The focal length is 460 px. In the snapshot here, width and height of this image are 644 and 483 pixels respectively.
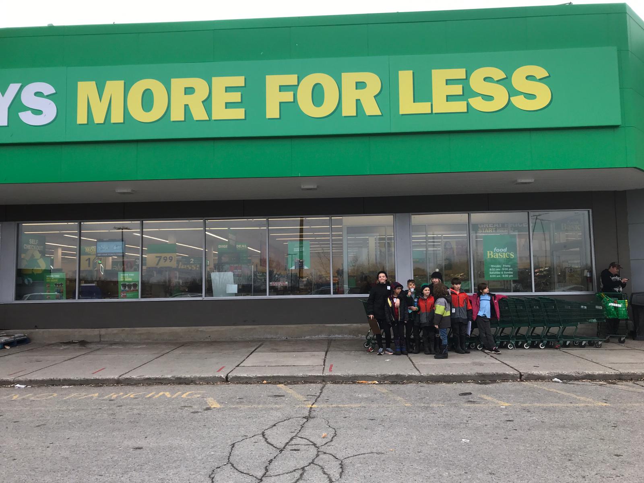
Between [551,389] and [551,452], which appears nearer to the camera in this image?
[551,452]

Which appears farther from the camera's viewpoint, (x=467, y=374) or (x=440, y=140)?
(x=440, y=140)

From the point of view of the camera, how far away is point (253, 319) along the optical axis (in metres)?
12.2

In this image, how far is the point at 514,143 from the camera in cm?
989

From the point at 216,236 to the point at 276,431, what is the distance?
26.0ft

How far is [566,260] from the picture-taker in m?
12.4

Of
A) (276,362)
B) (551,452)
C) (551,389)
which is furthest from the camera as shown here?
(276,362)

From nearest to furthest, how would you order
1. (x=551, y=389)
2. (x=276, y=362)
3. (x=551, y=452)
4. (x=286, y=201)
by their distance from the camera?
(x=551, y=452), (x=551, y=389), (x=276, y=362), (x=286, y=201)

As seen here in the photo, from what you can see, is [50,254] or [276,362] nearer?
[276,362]

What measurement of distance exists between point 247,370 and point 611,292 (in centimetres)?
905

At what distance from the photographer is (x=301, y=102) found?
10.1 metres

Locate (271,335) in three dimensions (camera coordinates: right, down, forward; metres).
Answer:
(-1.31, 2.48, 12.12)

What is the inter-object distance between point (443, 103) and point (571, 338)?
19.6ft

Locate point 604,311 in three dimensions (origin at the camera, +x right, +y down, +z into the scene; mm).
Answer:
(6684, 1653, 10938)

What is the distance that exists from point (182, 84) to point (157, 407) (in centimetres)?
699

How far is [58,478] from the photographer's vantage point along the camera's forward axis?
4.14 metres

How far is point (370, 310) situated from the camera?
10.2 meters

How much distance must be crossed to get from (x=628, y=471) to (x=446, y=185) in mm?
7837

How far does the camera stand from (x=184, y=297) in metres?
12.5

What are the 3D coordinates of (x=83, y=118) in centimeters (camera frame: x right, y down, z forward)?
(-528, -273, 1022)

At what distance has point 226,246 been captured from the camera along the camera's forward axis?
12.6 metres

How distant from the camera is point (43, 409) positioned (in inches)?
257

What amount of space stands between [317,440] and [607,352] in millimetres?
7719
